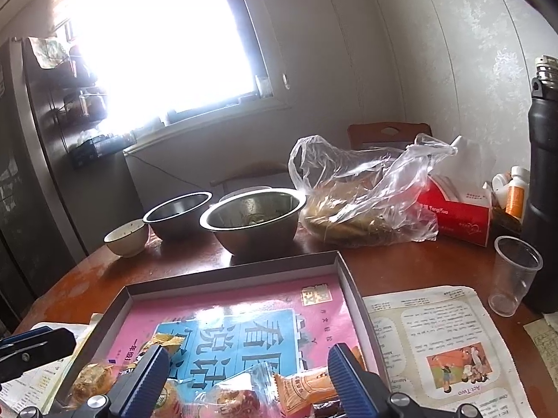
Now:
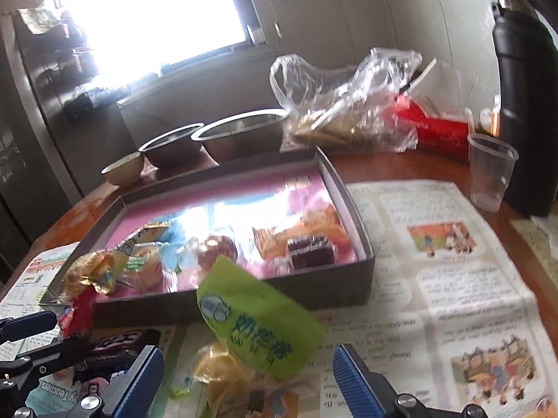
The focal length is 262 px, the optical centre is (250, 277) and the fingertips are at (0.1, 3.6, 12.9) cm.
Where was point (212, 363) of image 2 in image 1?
out of view
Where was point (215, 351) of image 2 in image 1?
out of view
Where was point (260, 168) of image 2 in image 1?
[277, 273]
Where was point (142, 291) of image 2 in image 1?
out of view
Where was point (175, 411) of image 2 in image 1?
out of view
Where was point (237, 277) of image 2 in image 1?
out of view
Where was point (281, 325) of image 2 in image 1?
out of view
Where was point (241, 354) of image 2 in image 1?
out of view
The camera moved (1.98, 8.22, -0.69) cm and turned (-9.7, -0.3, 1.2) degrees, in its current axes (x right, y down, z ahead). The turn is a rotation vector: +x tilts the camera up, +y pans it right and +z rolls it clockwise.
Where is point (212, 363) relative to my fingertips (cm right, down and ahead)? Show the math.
Same point in image 1: out of view, so can't triangulate
Depth by eye ~ 12.8 cm
Right of the camera ~ -1.9 cm
Down from the camera ~ 4.4 cm
From the fingertips = (right, down, depth) - fingertips = (-1.9, 4.4, 12.8) - (0.1, 3.6, 12.9) = (-2.0, 0.8, -0.1) cm
Between the fingers? maybe
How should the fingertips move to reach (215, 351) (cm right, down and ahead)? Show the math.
Same point in image 1: out of view, so can't triangulate
Depth by eye ~ 13.3 cm
Right of the camera = (x - centre x) * depth / focal length = (215 - 250) * 13.3 / 262 = -1.8 cm
Down from the camera = (y - centre y) * depth / focal length = (351 - 277) * 13.3 / 262 = 3.8 cm
From the fingertips = (right, down, depth) - fingertips = (-1.8, 3.8, 13.3) - (0.1, 3.6, 12.9) = (-1.9, 0.2, 0.4) cm
Between the fingers? yes
